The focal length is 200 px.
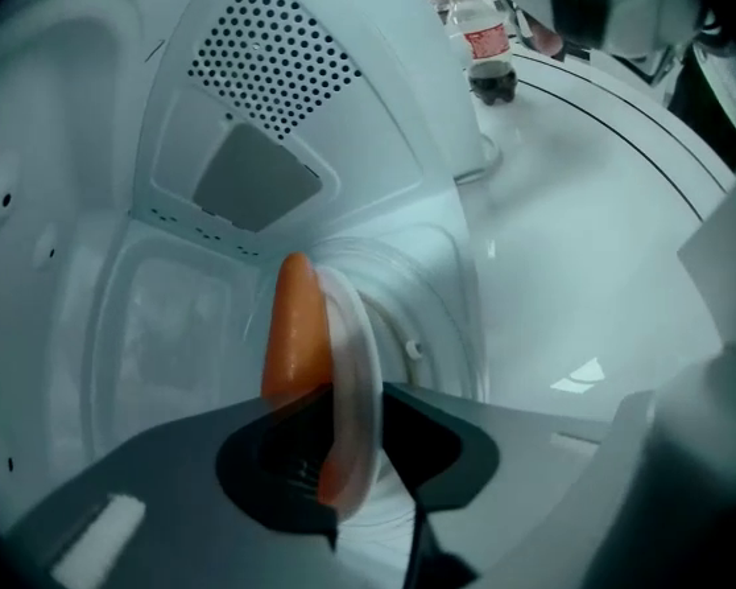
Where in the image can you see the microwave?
(255, 73)

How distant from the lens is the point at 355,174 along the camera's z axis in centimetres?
12.1

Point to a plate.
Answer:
(356, 378)

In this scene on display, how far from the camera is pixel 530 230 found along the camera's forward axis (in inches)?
5.10

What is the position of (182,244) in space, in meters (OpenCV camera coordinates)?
(-0.217, -0.058, 0.178)

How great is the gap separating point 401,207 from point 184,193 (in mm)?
182

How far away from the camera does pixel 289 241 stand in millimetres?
197

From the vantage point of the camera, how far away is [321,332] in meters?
0.11

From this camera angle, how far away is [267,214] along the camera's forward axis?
156 millimetres

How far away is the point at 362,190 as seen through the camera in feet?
0.44

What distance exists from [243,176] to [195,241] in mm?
136

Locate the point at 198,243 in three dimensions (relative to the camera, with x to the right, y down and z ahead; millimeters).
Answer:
(-202, -61, 189)

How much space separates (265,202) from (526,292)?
0.696 feet

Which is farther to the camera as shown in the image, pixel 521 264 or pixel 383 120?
pixel 521 264

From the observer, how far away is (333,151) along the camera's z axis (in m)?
0.10

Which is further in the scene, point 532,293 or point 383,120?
point 532,293

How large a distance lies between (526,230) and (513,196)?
0.04 m

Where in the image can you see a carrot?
(293, 330)

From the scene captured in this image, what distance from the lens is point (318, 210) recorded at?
0.15 m

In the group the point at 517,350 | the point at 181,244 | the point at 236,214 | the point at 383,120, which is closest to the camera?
the point at 383,120
